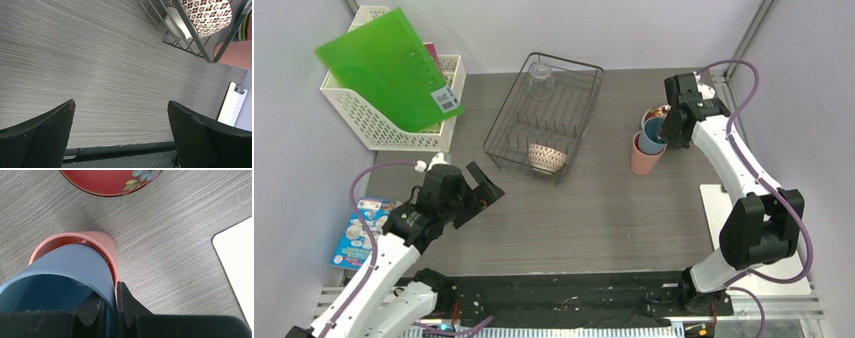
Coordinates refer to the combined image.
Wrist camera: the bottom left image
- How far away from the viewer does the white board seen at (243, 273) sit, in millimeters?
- The camera is 280 mm from the white board seen at (243, 273).
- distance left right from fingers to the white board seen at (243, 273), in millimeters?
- 197 mm to the right, approximately.
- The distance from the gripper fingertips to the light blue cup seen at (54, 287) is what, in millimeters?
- I estimate 53 mm.
